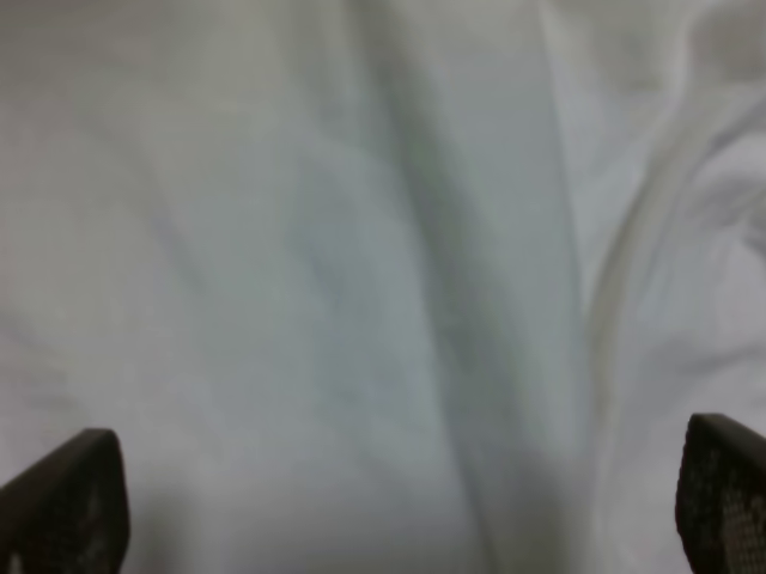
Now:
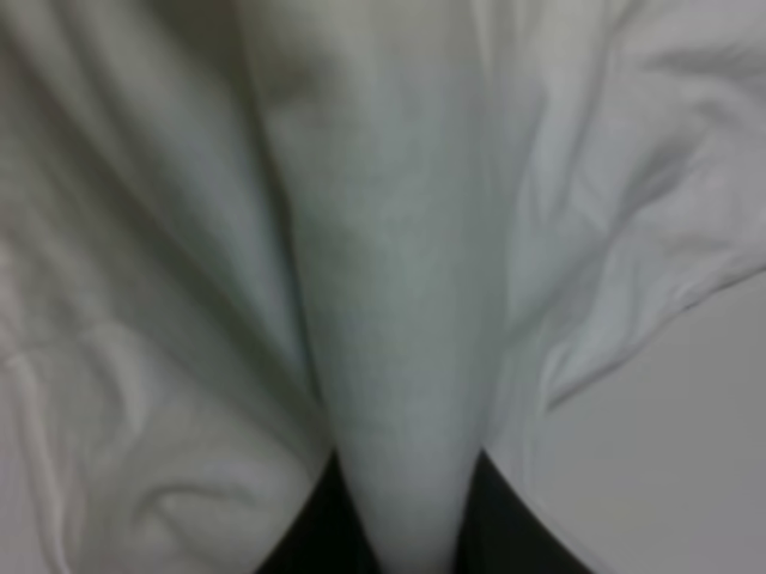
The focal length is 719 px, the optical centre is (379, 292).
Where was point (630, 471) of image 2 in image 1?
out of view
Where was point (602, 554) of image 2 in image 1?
out of view
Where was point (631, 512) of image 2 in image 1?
out of view
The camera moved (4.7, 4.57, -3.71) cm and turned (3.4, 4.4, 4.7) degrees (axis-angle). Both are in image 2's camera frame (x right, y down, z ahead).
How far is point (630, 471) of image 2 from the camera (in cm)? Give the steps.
Same point in image 1: out of view, so can't triangulate
Depth ≈ 29.9 cm
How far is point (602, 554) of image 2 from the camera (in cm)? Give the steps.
Same point in image 1: out of view, so can't triangulate
Depth ≈ 30.1 cm
